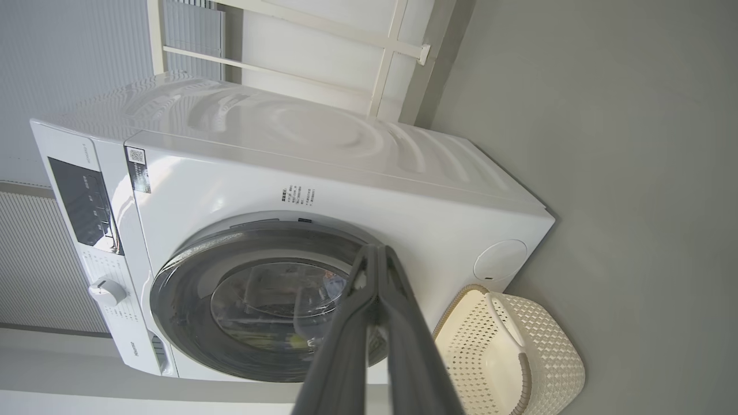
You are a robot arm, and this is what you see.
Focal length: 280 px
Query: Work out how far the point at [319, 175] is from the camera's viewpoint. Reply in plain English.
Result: I'd say 39.0cm.
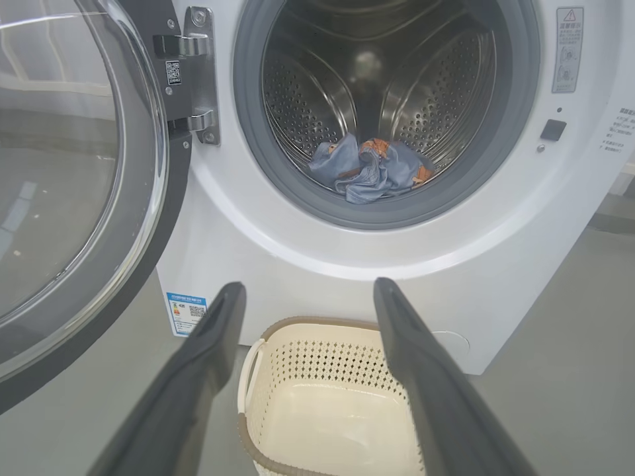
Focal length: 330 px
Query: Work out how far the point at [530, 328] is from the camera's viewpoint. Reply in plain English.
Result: I'd say 67.7cm.
